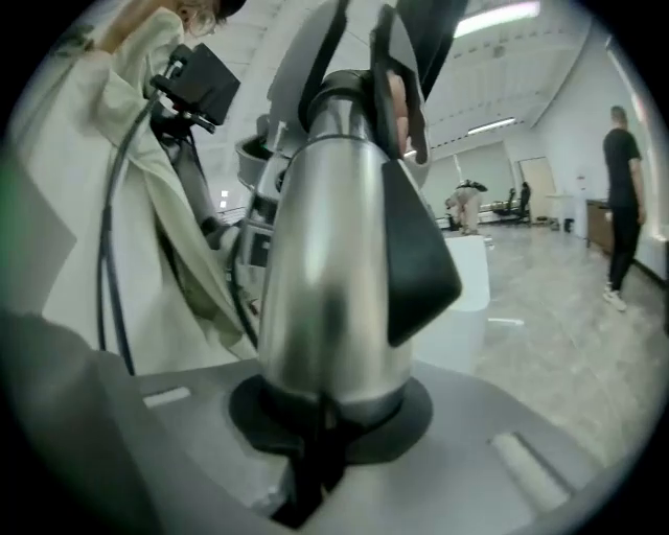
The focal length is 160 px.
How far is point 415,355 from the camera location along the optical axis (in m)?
0.779
